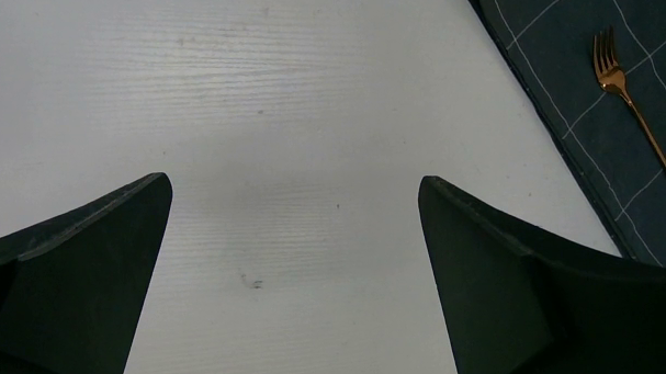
### Along the gripper's pointing direction, how far is the fingertip plane from the fork at pixel (622, 94)? Round it.
7 inches from the fingertips.

### Is the fork at pixel (622, 94) sitting left or right of the fingertips?
I'd say right.

